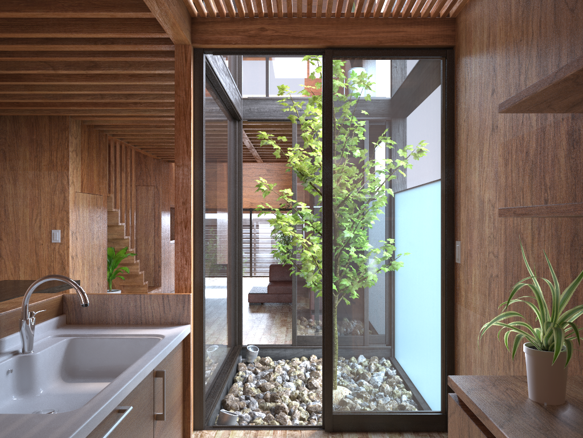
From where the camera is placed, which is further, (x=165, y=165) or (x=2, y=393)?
(x=165, y=165)

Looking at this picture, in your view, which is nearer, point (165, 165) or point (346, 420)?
point (346, 420)

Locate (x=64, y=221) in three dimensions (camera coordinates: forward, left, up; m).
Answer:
(5.05, 2.35, 0.00)

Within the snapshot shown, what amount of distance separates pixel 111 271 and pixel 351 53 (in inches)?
186

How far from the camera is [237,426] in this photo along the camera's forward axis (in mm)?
3055

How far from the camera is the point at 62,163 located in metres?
5.05

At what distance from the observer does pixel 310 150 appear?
200 inches

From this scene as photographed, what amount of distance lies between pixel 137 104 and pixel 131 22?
1.89 metres

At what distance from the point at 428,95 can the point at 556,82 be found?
1.83m

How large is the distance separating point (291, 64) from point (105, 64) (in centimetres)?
210

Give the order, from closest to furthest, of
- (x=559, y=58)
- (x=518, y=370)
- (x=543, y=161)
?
(x=559, y=58) → (x=543, y=161) → (x=518, y=370)

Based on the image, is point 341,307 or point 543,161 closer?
point 543,161

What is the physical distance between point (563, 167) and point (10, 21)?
2.88 m

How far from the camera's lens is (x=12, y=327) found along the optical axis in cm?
182

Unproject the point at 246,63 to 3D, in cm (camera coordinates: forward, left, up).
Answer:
(509, 54, 159)

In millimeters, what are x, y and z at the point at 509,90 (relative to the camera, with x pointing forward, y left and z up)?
(2216, -919, 576)

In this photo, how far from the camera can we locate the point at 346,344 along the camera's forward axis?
3.01m

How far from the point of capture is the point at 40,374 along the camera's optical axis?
178 centimetres

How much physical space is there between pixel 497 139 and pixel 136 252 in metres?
7.12

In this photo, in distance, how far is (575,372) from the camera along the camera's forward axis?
168cm

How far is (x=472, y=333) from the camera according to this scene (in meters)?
2.68

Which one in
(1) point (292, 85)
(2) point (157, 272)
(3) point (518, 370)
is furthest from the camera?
(2) point (157, 272)

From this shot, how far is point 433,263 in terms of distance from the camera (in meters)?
3.01
